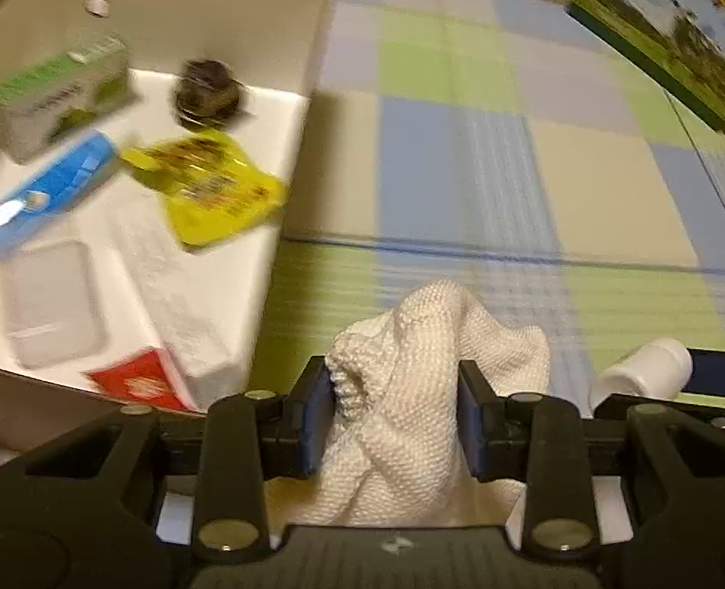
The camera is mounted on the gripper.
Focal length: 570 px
> Length of the straight line joining pixel (561, 29) and pixel (70, 226)?
(A) 45.2 inches (B) 23.9 inches
B
> Which is nearer to us in this shot, pixel (441, 373) or pixel (70, 226)?
(A) pixel (70, 226) (B) pixel (441, 373)
B
> Along the viewing direction, how far away is pixel (561, 29)?
(A) 44.7 inches (B) 13.8 inches (C) 7.7 inches (D) 24.8 inches
D
> For this image, determine the depth of pixel (561, 305).
(A) 8.2 inches (B) 15.1 inches
B
> Can you tell how far pixel (198, 322) is from the camera?
(A) 11.0 inches (B) 1.0 inches (C) 2.3 inches (D) 5.0 inches
A
